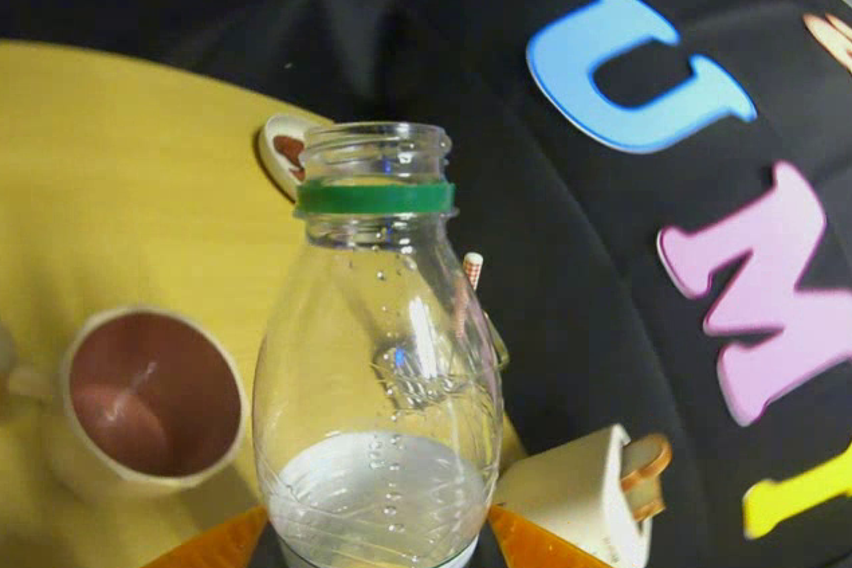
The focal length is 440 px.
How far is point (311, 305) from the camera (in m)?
0.087
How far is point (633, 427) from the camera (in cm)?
57.1
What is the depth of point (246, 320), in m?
0.329
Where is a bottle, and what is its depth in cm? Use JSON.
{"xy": [377, 408], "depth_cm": 8.7}
